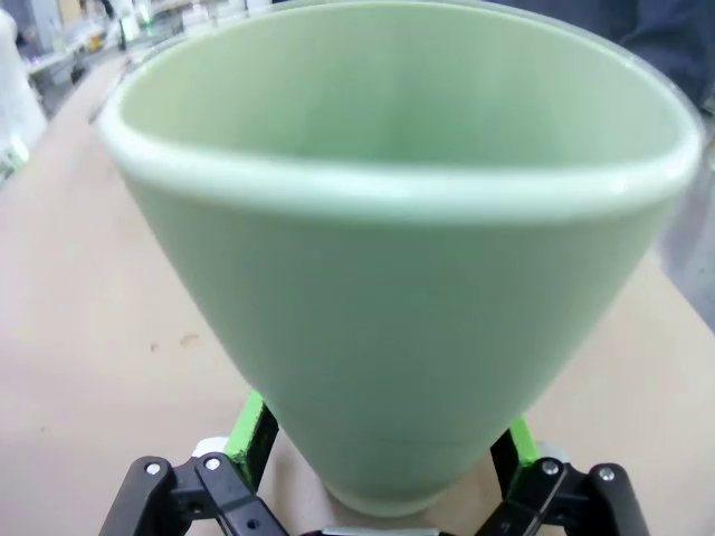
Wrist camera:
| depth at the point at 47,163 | 35.9 cm |
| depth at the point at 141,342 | 19.7 cm |
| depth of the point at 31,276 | 24.5 cm |
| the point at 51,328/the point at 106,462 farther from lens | The point at 51,328 |
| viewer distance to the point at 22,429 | 17.1 cm |
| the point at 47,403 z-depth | 18.0 cm |
